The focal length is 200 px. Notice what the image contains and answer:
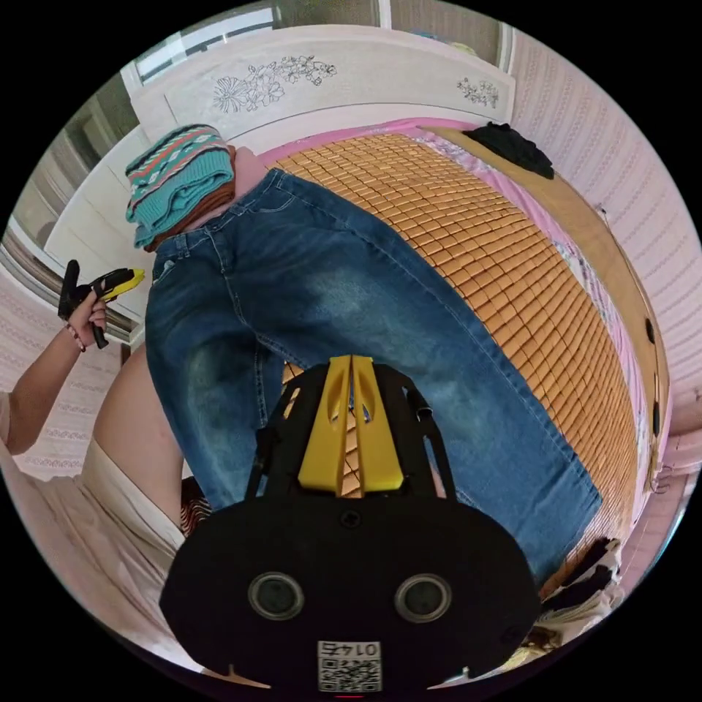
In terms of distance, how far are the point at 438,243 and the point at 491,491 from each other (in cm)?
40.7

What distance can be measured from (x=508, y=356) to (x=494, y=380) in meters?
0.062

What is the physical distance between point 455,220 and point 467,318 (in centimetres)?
23.5

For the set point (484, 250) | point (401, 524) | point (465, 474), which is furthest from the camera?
point (484, 250)

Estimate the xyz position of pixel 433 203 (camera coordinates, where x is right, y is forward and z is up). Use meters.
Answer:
(0.174, 0.348, 0.333)

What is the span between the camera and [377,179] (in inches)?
14.77

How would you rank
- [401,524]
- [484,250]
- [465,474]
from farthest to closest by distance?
[484,250]
[465,474]
[401,524]

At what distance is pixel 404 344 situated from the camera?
0.262m

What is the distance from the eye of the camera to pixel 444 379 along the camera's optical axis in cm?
24.8

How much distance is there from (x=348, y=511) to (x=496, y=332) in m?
0.340

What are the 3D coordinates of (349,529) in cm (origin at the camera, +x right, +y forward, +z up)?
(-0.1, 4.2, -4.3)

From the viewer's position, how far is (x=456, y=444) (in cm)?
22.7

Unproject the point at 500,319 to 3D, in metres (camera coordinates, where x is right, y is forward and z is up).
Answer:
(0.244, 0.284, 0.064)

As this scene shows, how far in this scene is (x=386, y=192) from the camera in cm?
35.9

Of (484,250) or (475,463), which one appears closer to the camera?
(475,463)

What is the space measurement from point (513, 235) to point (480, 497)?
518 mm

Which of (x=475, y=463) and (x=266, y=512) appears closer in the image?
(x=266, y=512)

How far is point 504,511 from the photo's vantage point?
19.7cm

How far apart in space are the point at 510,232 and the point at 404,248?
0.296 m

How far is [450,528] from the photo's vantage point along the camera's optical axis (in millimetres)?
39

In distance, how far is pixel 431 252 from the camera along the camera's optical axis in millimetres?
314

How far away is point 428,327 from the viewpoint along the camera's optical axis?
26.8 cm
